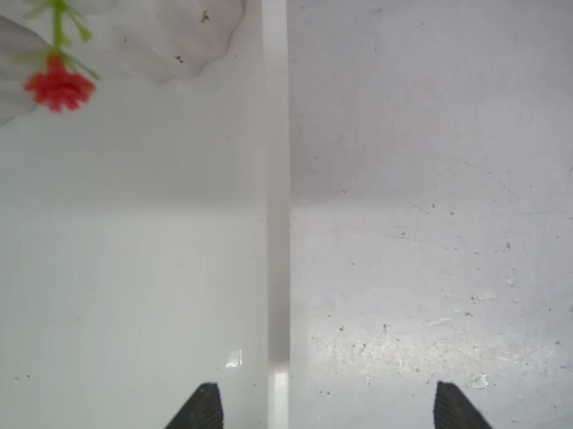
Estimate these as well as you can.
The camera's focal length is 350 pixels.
Only counting the approach direction, the white pot near [161, 11] is forward of the fingertip plane by 0.080 m.
In the plane perpendicular to the gripper's axis, the tool must move to align with the white pot near [161, 11] by 0.058 m to the left and 0.090 m up.
